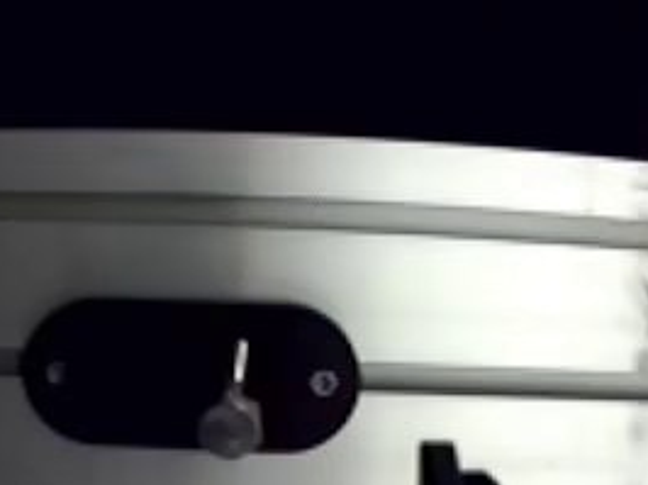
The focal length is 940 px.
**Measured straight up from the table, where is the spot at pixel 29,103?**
0.0 cm

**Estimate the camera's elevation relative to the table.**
28.7 cm

